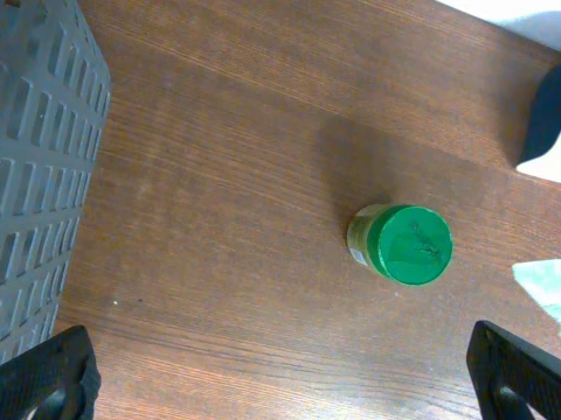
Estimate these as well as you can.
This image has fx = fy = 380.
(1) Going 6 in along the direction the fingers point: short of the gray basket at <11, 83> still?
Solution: No.
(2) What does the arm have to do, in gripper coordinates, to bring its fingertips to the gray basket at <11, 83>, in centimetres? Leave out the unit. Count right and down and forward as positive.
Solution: (-11.6, -5.1, 9.7)
